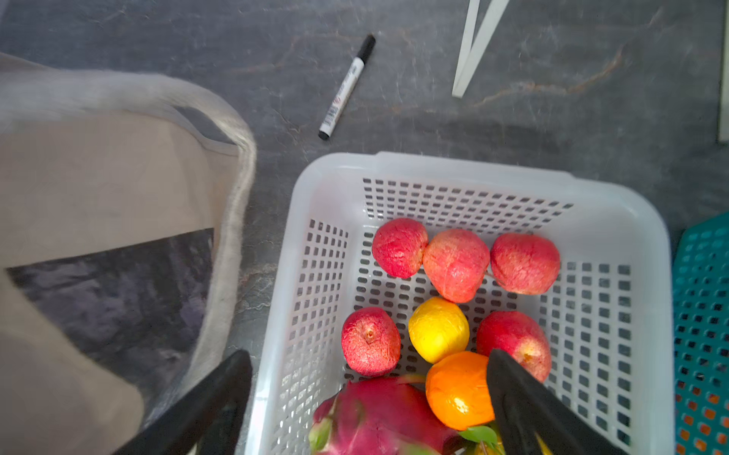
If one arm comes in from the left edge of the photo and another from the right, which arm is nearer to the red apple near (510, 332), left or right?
right
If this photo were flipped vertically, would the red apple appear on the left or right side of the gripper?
right
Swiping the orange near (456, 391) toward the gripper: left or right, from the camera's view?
left
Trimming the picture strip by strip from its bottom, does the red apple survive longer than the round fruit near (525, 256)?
no
